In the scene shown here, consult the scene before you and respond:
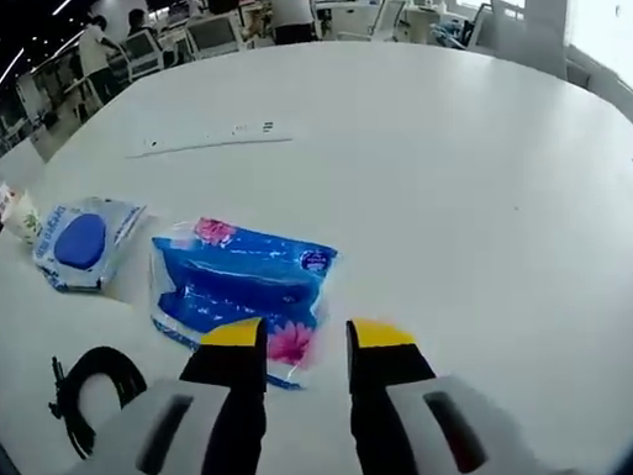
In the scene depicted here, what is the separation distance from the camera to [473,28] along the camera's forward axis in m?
1.163

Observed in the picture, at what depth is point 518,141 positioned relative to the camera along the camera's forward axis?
278 mm

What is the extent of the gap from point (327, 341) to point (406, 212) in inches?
5.03

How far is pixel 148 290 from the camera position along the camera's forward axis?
19.0 cm

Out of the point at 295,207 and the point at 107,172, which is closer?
the point at 295,207

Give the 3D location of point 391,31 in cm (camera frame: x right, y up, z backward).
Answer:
(61.9, 158.1, -150.5)

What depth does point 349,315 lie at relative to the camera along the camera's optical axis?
6.76 inches

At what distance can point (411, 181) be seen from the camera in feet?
0.794

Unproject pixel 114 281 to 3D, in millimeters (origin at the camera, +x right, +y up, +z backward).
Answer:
(-194, -49, -195)

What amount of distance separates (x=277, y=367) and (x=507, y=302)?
174 millimetres

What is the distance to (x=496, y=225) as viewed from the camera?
20.1 cm

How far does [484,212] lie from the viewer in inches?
8.30

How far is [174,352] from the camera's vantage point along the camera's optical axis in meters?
0.159

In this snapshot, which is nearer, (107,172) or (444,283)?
(444,283)

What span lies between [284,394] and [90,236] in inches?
10.47

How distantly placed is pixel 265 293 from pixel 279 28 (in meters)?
2.586

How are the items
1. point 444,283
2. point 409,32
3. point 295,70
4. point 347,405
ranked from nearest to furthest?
point 347,405
point 444,283
point 295,70
point 409,32

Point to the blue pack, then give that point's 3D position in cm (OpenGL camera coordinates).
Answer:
(238, 281), at (-4.8, -2.9, -15.8)
